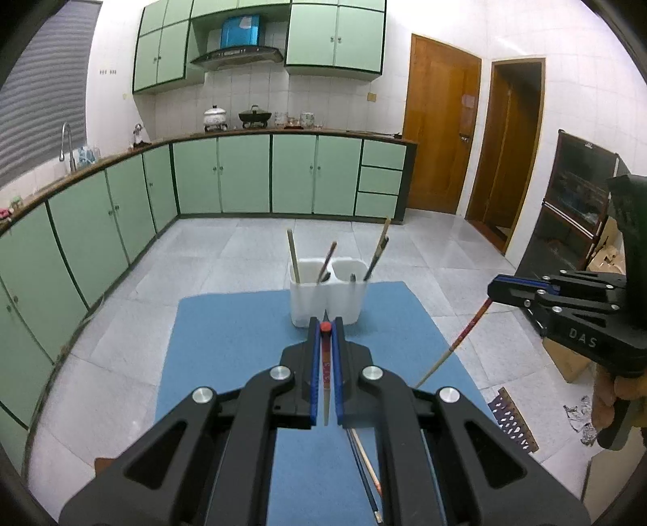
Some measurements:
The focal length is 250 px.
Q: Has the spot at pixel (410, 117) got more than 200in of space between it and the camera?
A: no
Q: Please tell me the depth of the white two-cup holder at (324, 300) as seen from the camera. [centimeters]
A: approx. 46.2cm
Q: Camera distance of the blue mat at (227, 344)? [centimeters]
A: approx. 44.1cm
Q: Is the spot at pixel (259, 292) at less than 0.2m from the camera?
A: no
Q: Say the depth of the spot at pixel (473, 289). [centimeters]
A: approx. 150.6cm
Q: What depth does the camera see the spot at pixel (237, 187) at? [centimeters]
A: approx. 200.2cm
